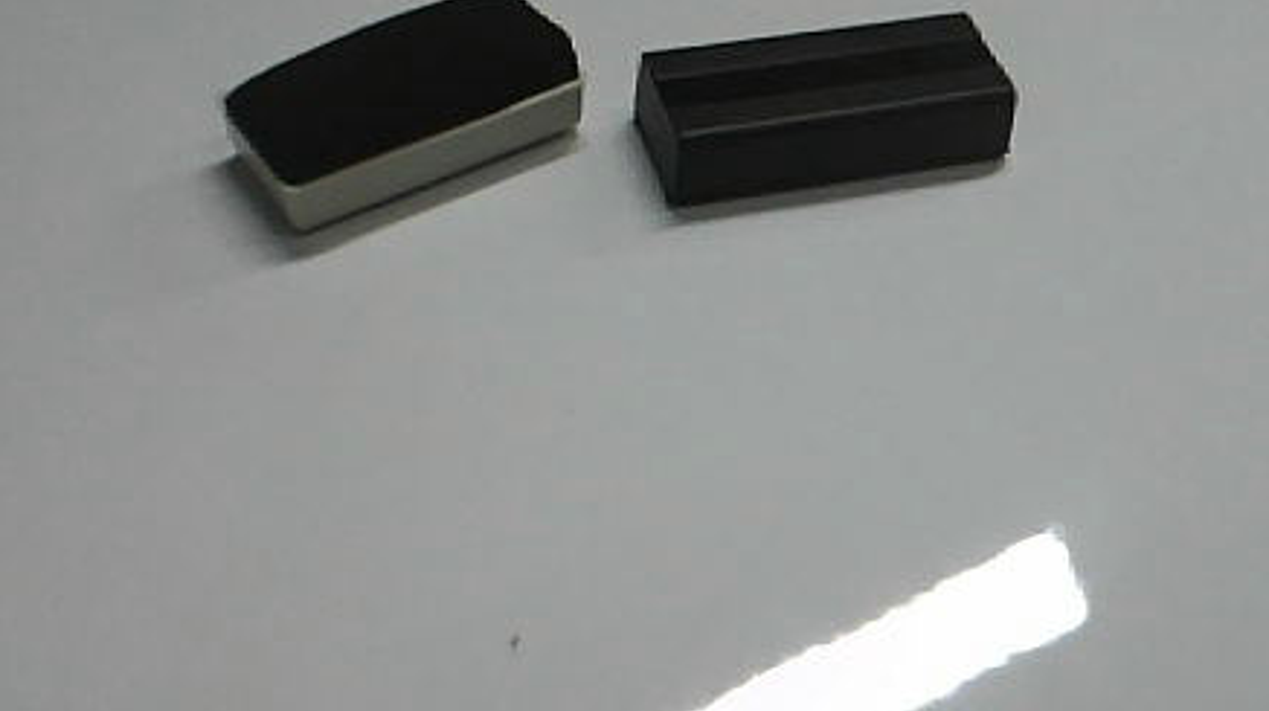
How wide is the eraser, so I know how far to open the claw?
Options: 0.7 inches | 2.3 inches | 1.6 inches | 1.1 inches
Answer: 2.3 inches
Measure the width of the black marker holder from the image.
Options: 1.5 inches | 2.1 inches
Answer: 2.1 inches
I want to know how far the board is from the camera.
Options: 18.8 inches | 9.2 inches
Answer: 18.8 inches
